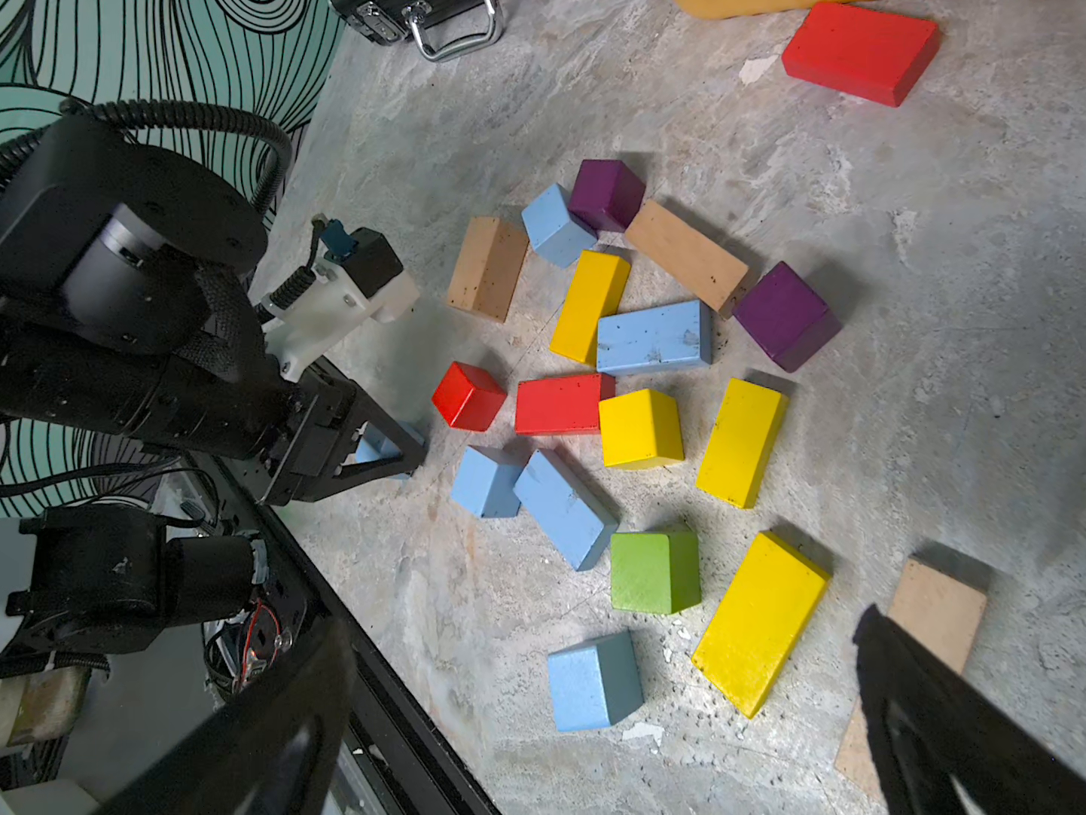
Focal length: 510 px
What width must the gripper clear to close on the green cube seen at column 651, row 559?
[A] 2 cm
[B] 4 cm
B
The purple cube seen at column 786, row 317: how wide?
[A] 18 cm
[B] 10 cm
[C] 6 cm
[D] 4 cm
D
